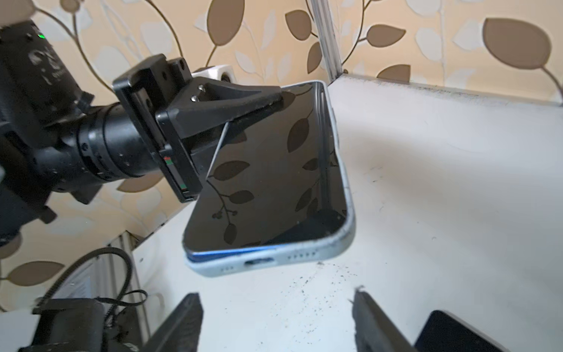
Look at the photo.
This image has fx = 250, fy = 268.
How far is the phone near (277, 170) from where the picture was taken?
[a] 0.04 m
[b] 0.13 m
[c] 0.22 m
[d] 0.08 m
b
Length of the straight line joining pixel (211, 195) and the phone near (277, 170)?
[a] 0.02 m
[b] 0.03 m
b
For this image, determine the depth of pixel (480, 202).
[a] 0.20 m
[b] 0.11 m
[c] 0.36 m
c
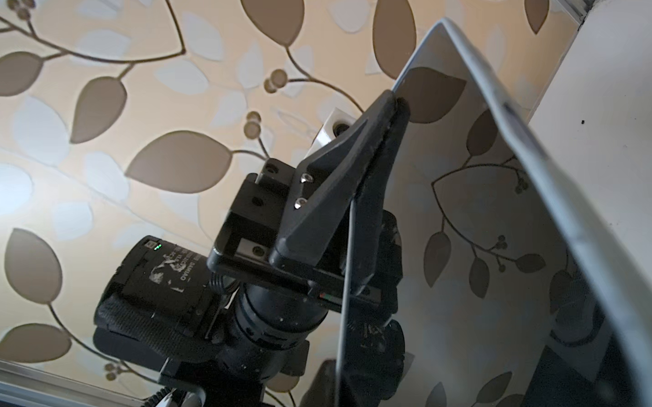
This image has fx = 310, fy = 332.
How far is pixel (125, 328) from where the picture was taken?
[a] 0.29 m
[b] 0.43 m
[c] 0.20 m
c
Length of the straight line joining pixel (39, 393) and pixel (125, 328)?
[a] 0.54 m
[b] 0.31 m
a
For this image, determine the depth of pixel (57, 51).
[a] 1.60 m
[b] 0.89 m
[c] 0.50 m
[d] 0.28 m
c
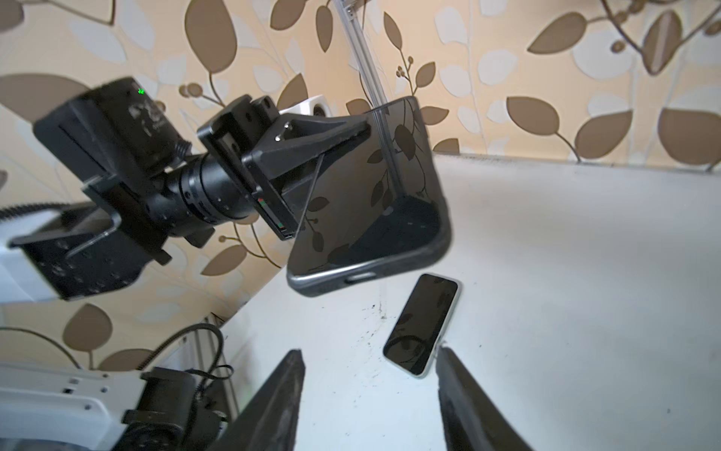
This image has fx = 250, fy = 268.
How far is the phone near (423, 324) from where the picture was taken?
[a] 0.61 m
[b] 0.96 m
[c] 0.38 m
c
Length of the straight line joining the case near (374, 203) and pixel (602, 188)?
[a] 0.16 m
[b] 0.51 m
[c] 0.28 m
b
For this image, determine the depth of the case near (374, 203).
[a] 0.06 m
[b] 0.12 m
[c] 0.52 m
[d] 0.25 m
b
